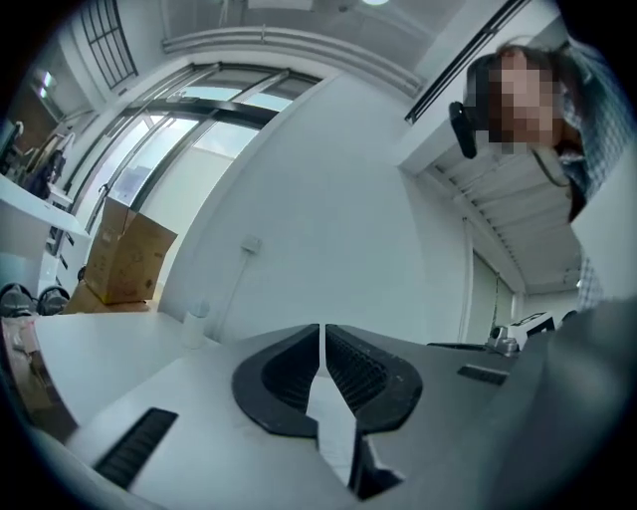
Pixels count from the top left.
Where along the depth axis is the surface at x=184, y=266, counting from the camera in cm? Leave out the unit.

63

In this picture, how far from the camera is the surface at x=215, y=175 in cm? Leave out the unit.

111

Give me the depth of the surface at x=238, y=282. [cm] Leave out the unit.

71

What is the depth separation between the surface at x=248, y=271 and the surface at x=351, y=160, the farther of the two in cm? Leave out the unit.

33

